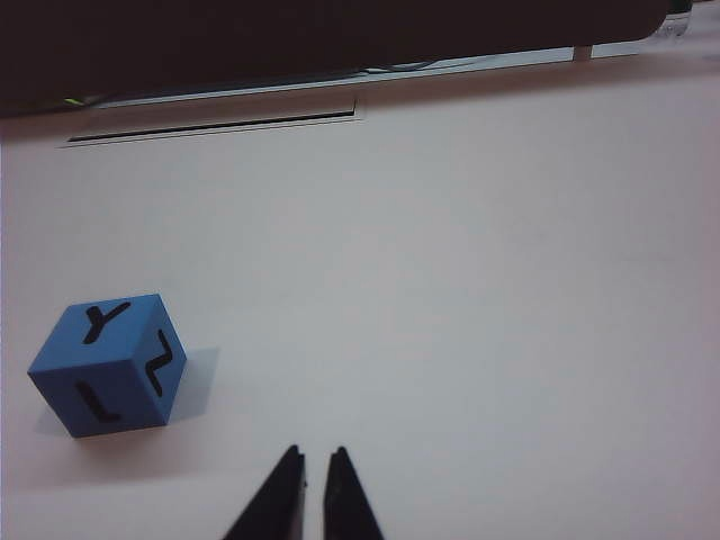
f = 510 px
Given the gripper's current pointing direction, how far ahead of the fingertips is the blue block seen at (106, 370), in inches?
4.5
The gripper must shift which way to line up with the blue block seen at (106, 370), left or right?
left
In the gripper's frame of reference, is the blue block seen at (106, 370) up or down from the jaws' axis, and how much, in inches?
down by 3.3
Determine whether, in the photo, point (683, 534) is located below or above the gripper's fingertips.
below
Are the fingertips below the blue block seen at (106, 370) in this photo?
yes
